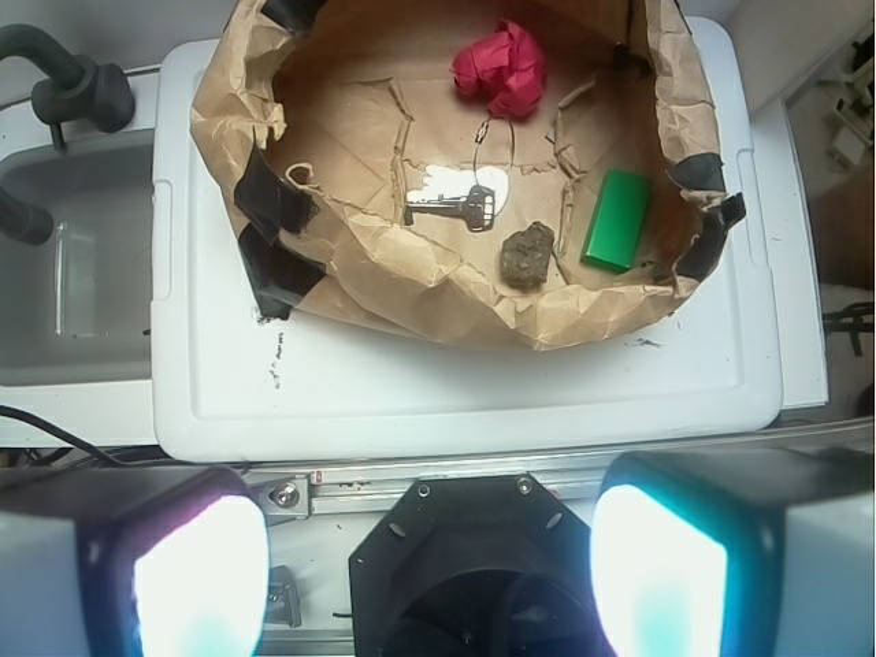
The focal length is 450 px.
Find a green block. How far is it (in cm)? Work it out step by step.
Location: (622, 204)
Opposite edges: (594, 214), (641, 226)
Apparent size = √((641 − 594)² + (226 − 214)²) = 49 px
True size ≈ 3.1 cm
Depth = focal length × true size / apparent size = 450 × 3.1 / 49 = 28.5 cm
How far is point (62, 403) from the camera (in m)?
0.286
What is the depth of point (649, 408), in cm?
28.4
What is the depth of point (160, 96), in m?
0.293
